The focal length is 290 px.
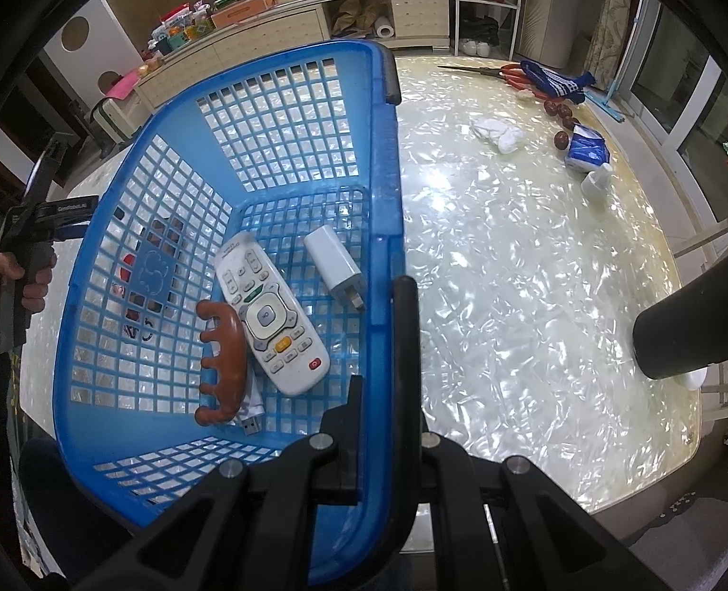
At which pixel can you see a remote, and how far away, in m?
[268,312], 0.186 m

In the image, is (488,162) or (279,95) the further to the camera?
(488,162)

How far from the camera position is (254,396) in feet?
0.609

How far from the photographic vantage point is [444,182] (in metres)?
0.242

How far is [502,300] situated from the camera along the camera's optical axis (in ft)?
0.656

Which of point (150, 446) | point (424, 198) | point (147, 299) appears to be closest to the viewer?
point (150, 446)

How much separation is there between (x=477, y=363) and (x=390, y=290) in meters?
0.143

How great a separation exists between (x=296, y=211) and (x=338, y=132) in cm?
8.2

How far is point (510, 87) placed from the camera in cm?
29.1

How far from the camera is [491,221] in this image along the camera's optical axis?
22.3cm

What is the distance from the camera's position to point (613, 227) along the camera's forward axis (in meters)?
0.206

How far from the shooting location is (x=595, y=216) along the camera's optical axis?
0.212 m

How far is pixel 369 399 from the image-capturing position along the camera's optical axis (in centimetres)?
6.7

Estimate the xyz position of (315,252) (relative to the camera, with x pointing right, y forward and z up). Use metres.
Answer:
(-0.030, 0.178, 0.027)

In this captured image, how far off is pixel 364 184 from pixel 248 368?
178mm

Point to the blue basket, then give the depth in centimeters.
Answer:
(385, 183), 8.5 centimeters

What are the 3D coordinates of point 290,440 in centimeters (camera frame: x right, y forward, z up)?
(-5.3, 18.2, -10.1)

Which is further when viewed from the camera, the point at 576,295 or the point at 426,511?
the point at 576,295

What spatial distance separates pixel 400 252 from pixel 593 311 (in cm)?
20.8
